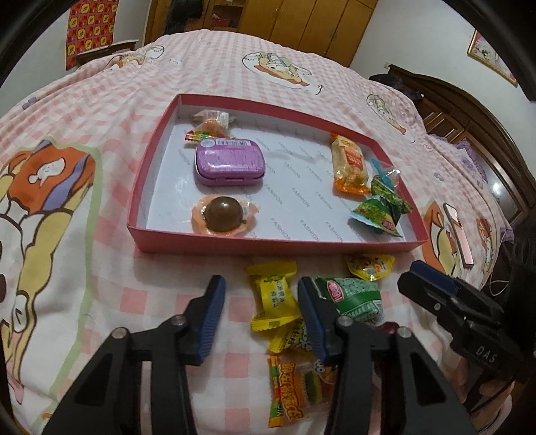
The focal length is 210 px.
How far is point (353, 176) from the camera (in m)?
0.204
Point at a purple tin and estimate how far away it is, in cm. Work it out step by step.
Position in the image: (229, 162)
Endpoints: (194, 162), (265, 162)
Apparent span = 265 - 194 = 71 px
True span: about 5.8 cm
Distance = focal length * true span / apparent span = 210 * 5.8 / 71 = 17.2 cm
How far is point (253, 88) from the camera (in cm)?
36.4
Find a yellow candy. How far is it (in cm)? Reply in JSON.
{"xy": [275, 297], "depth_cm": 11.6}
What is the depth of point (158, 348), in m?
0.060
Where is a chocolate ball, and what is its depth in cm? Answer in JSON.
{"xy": [223, 214], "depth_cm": 13.6}
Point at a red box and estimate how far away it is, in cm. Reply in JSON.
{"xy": [335, 242], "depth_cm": 12.8}
